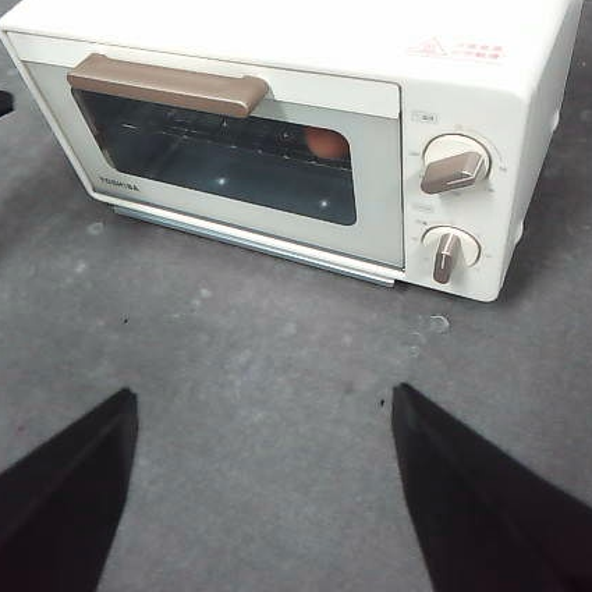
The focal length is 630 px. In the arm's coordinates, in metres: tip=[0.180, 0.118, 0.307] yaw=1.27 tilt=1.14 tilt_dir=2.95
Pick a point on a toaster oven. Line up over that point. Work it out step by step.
Toaster oven: pixel (325, 96)
Going straight down, the gripper lands: below the picture
Gap right in the picture ≈ 0.012 m
Gap up in the picture ≈ 0.249 m
Picture right, in the arm's axes = (cos(yaw), sin(yaw)) = (cos(1.27), sin(1.27)) = (0.296, 0.955)
Picture up, in the arm's axes = (-sin(yaw), cos(yaw)) = (-0.955, 0.296)
Move = gap right · picture right + gap up · picture up = 0.012 · (0.296, 0.955) + 0.249 · (-0.955, 0.296) = (-0.234, 0.085) m
Target = tip + move = (0.180, 0.118) + (-0.234, 0.085) = (-0.054, 0.203) m
Length of the move = √((-0.234)² + 0.085²) = 0.249 m
Lined up already (within 0.02 m)? 0.249 ≥ 0.02, so no
